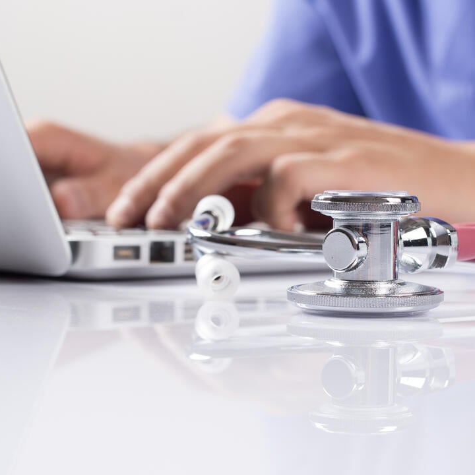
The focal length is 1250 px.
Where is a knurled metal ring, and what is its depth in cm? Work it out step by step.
Location: (366, 202)
Edge pixels: (311, 202), (419, 203)
Size in pixels = sqrt((419 - 311)^2 + (203 - 202)^2) = 108 px
True size ≈ 3.1 cm
Depth = focal length * true size / size in pixels = 1250 * 3.1 / 108 = 35.9 cm
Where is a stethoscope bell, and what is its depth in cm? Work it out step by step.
Location: (364, 258)
Edge pixels: (360, 192), (367, 315)
Size in pixels = sqrt((367 - 360)^2 + (315 - 192)^2) = 123 px
True size ≈ 3.6 cm
Depth = focal length * true size / size in pixels = 1250 * 3.6 / 123 = 36.6 cm
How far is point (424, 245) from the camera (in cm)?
37.4
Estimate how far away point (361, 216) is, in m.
0.36
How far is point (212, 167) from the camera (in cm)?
54.1
